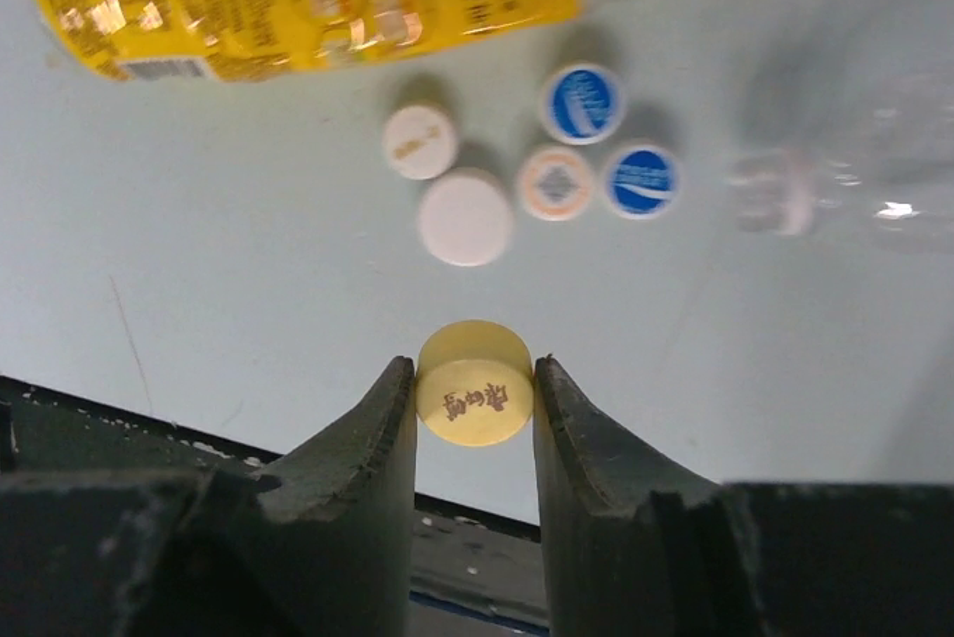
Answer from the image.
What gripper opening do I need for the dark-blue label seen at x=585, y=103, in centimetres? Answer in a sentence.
Measured across, the dark-blue label seen at x=585, y=103 comes to 2.5 centimetres.
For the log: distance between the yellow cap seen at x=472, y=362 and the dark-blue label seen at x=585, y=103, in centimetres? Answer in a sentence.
The 3D distance between the yellow cap seen at x=472, y=362 and the dark-blue label seen at x=585, y=103 comes to 13.0 centimetres.
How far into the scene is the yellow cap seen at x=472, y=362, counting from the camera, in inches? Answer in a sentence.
The distance from the camera to the yellow cap seen at x=472, y=362 is 5.3 inches.
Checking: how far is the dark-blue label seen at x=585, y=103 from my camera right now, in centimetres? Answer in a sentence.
The distance between the lens and the dark-blue label seen at x=585, y=103 is 22.3 centimetres.
